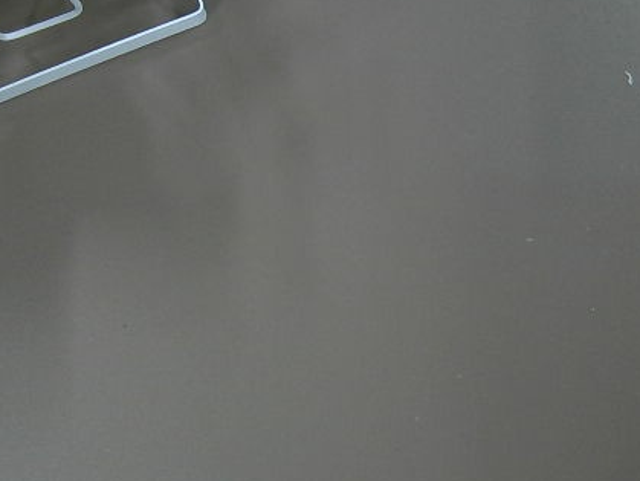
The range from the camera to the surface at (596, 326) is 0.37m.
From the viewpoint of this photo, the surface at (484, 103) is 0.37m away.
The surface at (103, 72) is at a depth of 0.37m.
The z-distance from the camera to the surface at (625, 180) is 0.38m.
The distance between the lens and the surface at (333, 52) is 0.37m.
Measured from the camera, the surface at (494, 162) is 0.37m away.
